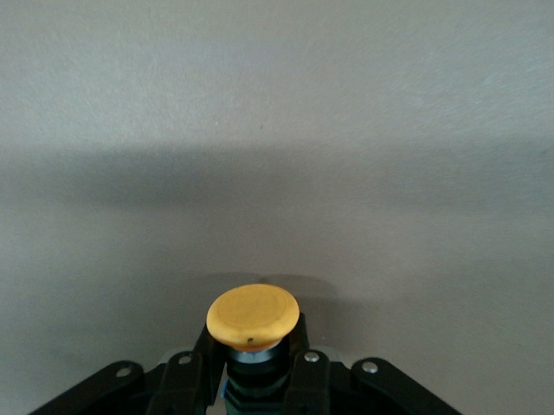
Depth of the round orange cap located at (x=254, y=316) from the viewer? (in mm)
around 136 mm
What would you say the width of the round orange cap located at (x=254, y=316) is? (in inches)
around 1.5 in
